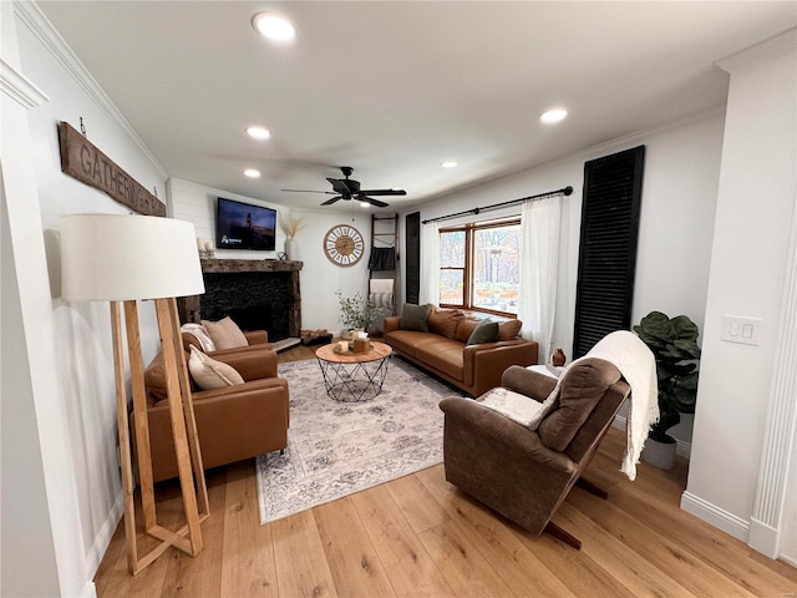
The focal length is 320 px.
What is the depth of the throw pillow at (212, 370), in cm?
208.8
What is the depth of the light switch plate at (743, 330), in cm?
160.3
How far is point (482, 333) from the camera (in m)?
3.379
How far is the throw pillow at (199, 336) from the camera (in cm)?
297.5
